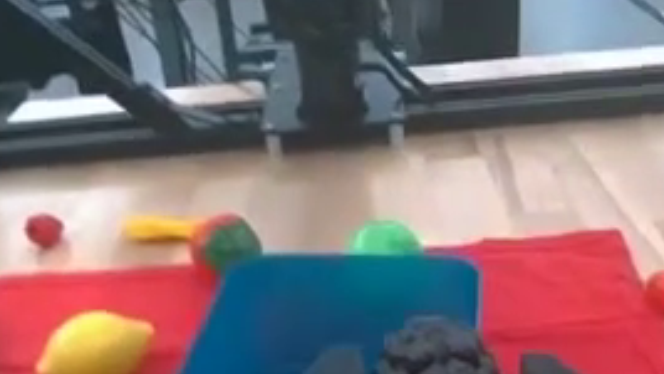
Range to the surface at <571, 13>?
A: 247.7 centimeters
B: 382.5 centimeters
B
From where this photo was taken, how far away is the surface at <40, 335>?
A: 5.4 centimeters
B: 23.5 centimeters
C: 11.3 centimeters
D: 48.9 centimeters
D
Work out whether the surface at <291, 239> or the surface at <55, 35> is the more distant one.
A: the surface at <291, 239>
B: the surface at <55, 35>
B
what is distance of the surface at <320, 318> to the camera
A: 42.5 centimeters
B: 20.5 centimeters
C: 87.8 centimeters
A
